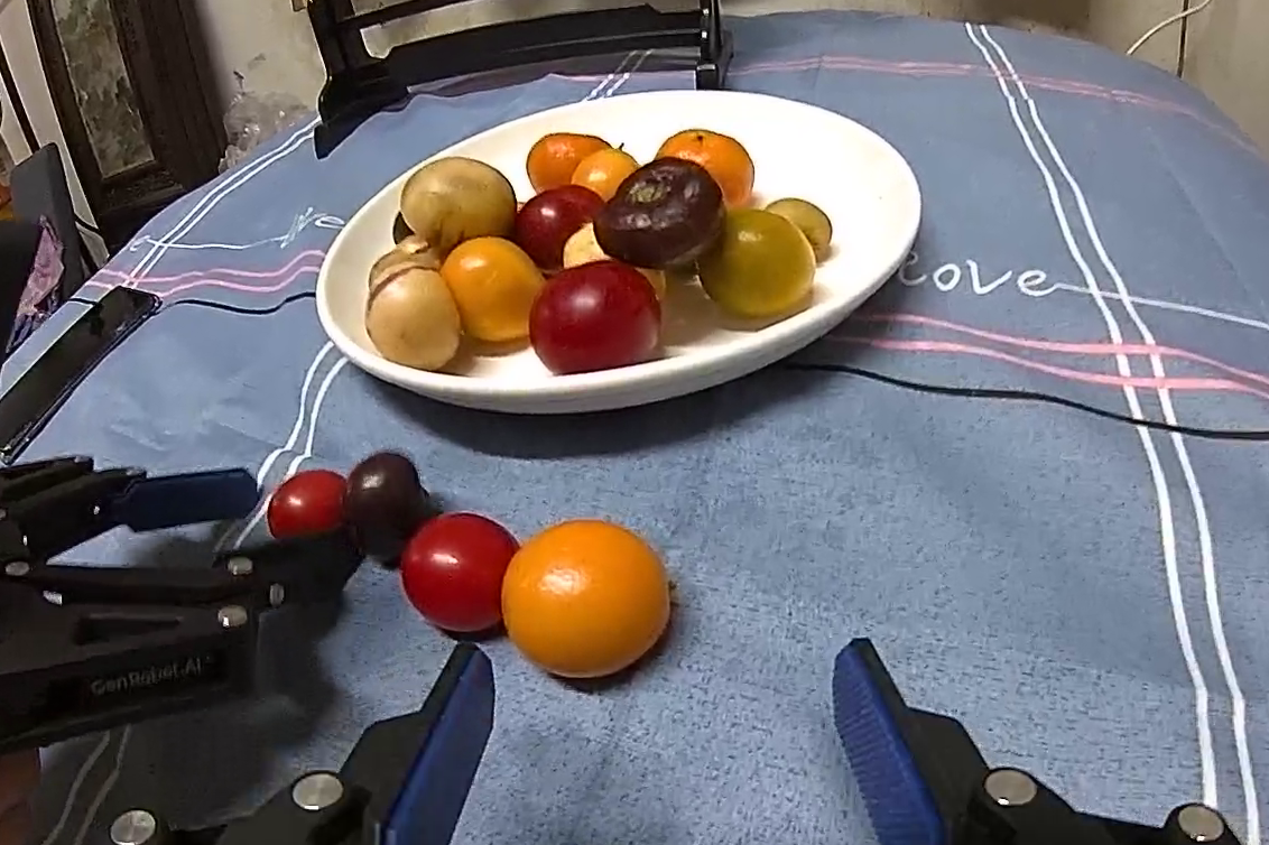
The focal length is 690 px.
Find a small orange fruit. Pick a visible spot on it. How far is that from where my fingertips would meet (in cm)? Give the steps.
Where the fingertips would meet: pixel (673, 670), depth: about 12.9 cm
Small orange fruit: pixel (586, 595), depth: about 14.6 cm
Ahead = object depth - fingertip depth = 14.6 - 12.9 = 1.7 cm
Right of the fingertips: about -1.8 cm
Down from the fingertips: about -1.2 cm
Distance = sqrt(ahead^2 + right^2 + down^2) = sqrt(1.7^2 + (-1.8)^2 + (-1.2)^2) = 2.8 cm
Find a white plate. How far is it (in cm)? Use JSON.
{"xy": [817, 155], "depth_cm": 29.9}
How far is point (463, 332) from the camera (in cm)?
23.6
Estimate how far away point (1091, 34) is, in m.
0.777
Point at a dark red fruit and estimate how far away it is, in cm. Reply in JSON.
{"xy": [306, 509], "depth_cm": 18.5}
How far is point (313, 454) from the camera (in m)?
0.233
